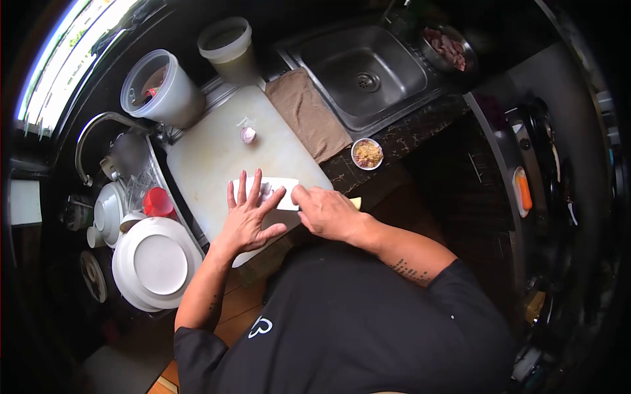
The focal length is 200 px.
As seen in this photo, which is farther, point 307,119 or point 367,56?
point 367,56

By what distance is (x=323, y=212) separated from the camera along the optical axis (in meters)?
0.334

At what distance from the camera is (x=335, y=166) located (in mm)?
518

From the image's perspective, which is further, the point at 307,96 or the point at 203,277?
the point at 307,96

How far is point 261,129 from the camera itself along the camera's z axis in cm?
47.5

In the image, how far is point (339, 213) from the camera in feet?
1.098

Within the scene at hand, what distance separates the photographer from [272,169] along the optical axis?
0.475 m

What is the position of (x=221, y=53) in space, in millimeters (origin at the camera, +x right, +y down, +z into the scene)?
(-226, -346, 345)

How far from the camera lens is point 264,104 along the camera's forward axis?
0.481 metres

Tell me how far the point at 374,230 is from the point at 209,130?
48.9 cm

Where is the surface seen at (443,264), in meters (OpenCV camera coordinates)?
(0.215, 0.111, 0.284)

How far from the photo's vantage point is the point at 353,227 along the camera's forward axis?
32.8 centimetres

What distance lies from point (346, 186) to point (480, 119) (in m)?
0.596

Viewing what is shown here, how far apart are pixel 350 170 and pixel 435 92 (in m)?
0.444

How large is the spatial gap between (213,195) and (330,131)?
13.65 inches

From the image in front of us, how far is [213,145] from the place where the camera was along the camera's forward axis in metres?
0.476

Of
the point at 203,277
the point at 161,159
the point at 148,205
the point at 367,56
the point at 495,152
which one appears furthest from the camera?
the point at 367,56

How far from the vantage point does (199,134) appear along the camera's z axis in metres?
0.480

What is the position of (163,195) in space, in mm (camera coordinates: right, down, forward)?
(-442, -13, 459)

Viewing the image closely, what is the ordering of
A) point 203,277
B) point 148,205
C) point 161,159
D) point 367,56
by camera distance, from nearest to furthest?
point 203,277 → point 148,205 → point 161,159 → point 367,56

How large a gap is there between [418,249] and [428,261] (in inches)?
1.08

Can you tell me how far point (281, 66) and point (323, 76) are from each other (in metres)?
0.211
